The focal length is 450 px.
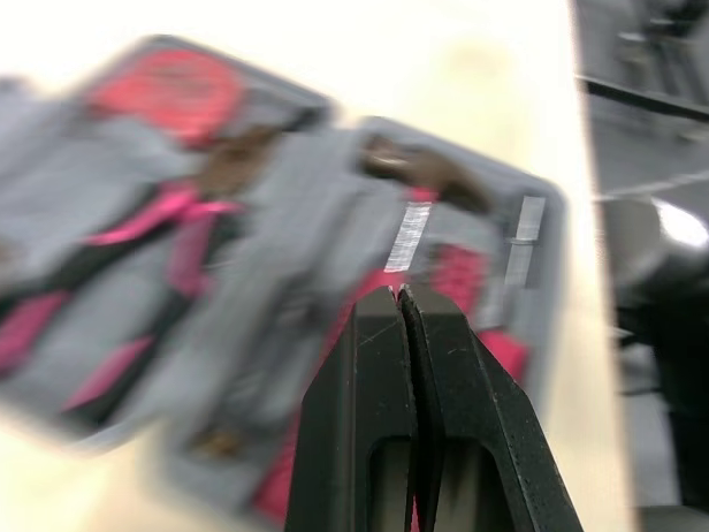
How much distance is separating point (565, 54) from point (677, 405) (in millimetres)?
277

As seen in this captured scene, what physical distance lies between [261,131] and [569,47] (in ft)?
0.953

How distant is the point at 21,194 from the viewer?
19.1cm

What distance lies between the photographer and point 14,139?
196 mm

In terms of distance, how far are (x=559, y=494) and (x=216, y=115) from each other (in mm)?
222

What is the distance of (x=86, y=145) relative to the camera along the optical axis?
21.0cm

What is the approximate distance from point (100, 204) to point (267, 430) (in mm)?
122

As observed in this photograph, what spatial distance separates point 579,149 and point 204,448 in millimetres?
280

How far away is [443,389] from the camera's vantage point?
0.204 ft

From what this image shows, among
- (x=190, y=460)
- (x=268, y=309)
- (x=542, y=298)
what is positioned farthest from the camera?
(x=542, y=298)

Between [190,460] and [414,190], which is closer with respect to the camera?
[190,460]

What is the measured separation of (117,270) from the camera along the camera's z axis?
6.97 inches

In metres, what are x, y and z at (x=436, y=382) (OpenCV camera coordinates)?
(0.011, 0.016, 0.063)

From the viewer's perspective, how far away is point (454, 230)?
215mm

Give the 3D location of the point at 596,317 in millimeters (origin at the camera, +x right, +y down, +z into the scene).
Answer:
(120, 25, 221)

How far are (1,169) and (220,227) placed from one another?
96mm

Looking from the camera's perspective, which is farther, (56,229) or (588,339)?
(588,339)

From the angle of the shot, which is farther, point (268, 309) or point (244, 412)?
point (268, 309)

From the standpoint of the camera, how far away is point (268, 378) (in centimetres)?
16.5

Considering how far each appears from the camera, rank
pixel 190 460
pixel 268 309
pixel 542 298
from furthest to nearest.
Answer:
pixel 542 298, pixel 268 309, pixel 190 460

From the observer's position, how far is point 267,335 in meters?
0.172

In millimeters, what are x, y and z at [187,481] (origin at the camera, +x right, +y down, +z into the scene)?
(-51, 66, 137)

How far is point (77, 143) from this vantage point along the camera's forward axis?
0.210 m
